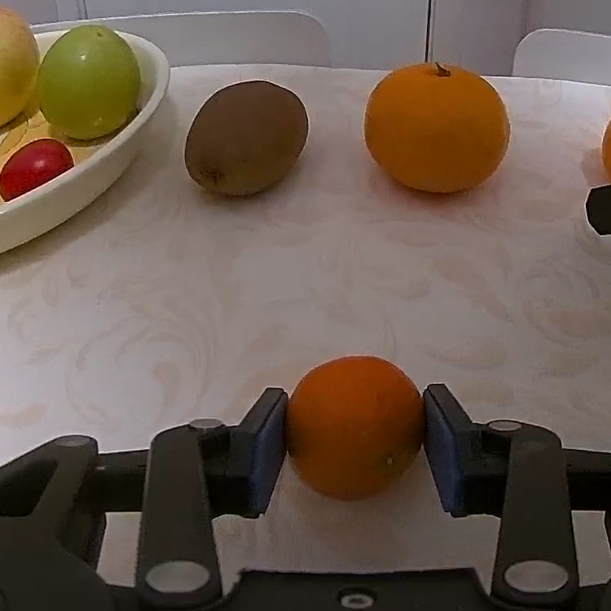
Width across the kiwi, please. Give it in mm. 47
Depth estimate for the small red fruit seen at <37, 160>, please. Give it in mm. 228
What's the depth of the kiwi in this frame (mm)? 241
